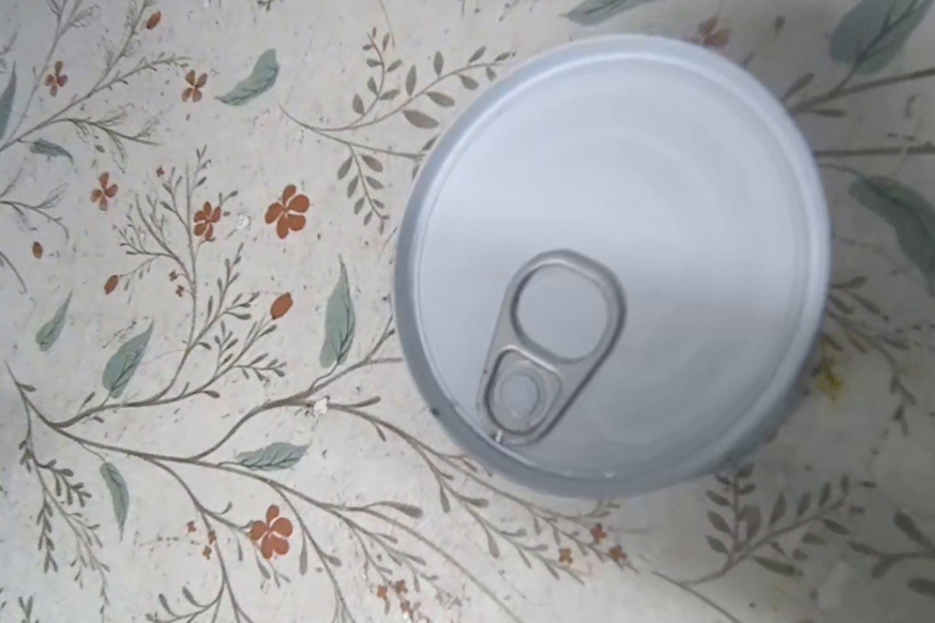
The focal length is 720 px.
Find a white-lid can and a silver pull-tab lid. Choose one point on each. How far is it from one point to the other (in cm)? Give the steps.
White-lid can: pixel (614, 244), depth ≈ 12.4 cm
Silver pull-tab lid: pixel (534, 378), depth ≈ 12.8 cm
Offset in the image plane ≈ 2.5 cm
Depth offset = 12.8 - 12.4 = 0.4 cm
Distance = √(offset in the image plane² + depth offset²) = √(2.5² + 0.4²) = 2.5 cm
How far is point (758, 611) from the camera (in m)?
0.159
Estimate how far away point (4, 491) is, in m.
0.286
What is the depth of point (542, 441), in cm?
12.6
